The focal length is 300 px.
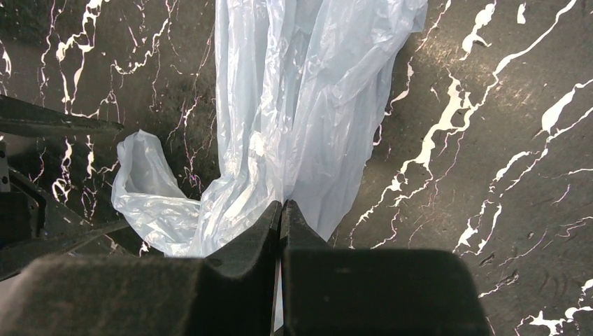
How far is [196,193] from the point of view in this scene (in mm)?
302

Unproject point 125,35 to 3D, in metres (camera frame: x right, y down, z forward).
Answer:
(-0.157, -0.124, 0.275)

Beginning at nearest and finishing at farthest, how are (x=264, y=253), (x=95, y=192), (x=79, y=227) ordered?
(x=264, y=253) < (x=95, y=192) < (x=79, y=227)

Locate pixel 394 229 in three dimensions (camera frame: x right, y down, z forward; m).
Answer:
(0.080, 0.048, 0.247)

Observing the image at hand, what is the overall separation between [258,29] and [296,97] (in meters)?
0.047

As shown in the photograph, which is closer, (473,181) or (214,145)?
(473,181)

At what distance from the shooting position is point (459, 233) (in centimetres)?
23.1

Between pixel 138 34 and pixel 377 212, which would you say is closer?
pixel 377 212

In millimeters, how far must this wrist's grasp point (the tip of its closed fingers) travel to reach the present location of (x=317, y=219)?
39

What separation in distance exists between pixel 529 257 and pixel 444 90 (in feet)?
0.453

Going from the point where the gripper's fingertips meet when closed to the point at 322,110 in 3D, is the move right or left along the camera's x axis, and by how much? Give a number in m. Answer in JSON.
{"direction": "right", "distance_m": 0.021}

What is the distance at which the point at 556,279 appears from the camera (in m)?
0.218

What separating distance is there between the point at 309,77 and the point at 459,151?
0.129 metres

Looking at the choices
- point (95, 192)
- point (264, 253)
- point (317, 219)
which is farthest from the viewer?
point (95, 192)

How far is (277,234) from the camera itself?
0.104 metres

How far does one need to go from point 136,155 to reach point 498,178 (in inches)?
11.57

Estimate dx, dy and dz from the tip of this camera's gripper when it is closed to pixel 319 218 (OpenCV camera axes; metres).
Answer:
(0.021, 0.011, 0.035)

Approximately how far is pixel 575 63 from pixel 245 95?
7.77 inches

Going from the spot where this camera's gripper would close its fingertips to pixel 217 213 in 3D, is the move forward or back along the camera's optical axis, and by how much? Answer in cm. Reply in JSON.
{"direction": "forward", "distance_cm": 3.8}

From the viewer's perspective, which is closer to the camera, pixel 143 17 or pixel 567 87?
pixel 567 87

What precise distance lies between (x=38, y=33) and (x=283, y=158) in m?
0.330

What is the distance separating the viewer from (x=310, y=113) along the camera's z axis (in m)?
0.154

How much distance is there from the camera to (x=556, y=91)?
186mm

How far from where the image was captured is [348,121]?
0.170 m

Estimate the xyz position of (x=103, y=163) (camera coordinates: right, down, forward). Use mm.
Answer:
(-214, -8, 333)

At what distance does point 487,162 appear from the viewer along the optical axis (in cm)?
21.0

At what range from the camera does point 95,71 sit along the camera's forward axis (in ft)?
0.982
